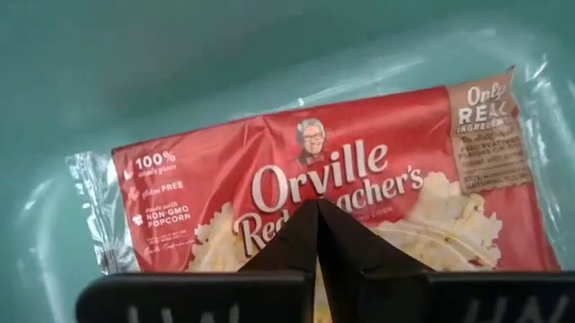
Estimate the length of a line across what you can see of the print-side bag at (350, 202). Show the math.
True span ~ 17.4 cm
Edges: (97, 249), (529, 170)
Apparent span = sqrt((529 - 97)**2 + (249 - 170)**2) = 439 px
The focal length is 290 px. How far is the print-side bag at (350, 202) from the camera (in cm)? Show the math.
Distance from the camera = focal length * true span / apparent span = 290 * 17.4 / 439 = 11.5 cm
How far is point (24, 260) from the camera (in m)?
0.12
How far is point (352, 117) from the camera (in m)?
0.12
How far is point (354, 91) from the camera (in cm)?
11.9
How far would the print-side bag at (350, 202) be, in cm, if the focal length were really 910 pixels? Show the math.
Distance from the camera = focal length * true span / apparent span = 910 * 17.4 / 439 = 36.1 cm
